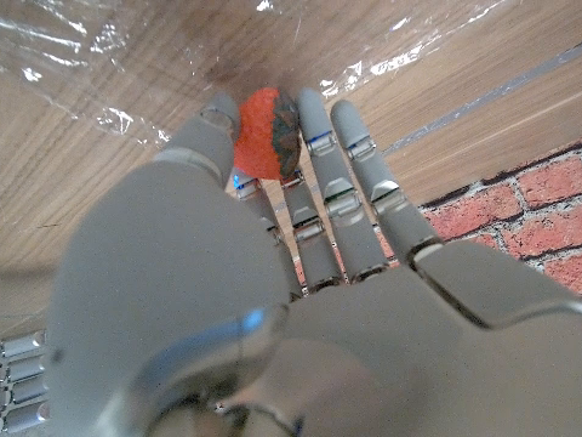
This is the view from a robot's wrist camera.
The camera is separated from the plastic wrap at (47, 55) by 0.136m.
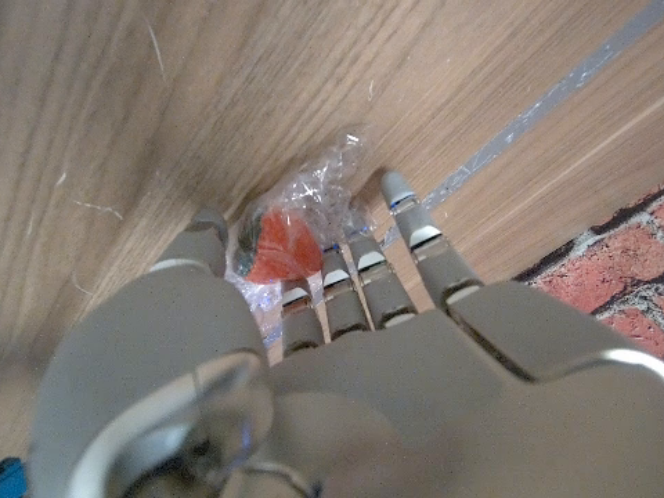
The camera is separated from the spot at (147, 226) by 0.138m.
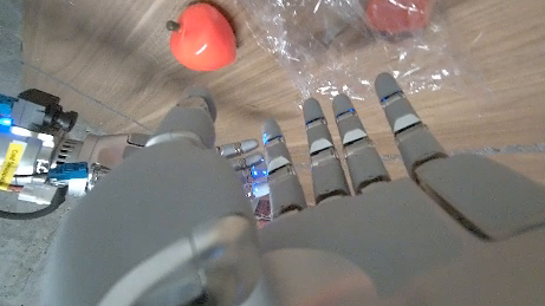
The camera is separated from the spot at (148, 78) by 0.433m.
